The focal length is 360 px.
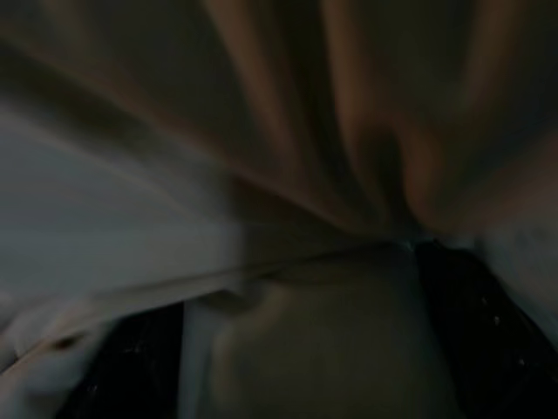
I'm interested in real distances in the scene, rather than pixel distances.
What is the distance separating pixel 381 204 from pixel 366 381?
0.121ft

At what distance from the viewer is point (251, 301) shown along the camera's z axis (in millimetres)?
78

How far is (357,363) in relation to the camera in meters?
0.074

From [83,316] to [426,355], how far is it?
73 millimetres

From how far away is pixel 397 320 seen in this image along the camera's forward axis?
0.255 feet

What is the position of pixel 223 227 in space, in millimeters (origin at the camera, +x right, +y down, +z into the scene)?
(-12, 4, 73)

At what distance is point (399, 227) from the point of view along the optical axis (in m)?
0.080

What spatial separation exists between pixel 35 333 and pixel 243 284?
0.150 ft

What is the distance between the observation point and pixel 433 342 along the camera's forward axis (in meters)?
0.078

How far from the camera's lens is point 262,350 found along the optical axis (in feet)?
0.246

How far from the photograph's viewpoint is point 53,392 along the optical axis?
0.069 meters

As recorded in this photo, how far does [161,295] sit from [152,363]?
1.4cm

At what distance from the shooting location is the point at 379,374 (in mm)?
73

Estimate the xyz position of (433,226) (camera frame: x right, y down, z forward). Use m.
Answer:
(0.034, 0.004, 0.080)

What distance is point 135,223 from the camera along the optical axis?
6.9 cm

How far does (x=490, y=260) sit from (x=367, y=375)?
0.134 ft

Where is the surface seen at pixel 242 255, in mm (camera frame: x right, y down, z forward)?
(-9, 10, 76)
